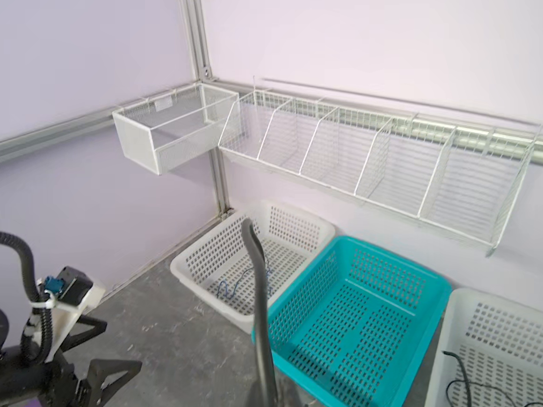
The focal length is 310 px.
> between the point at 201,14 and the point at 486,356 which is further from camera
The point at 201,14.
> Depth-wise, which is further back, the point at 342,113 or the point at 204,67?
The point at 204,67.
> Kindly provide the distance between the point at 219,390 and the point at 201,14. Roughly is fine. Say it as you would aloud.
Eighty-one centimetres.
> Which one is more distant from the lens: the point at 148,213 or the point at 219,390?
The point at 148,213.
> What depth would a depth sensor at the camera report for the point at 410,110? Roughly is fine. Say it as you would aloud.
Sixty centimetres.
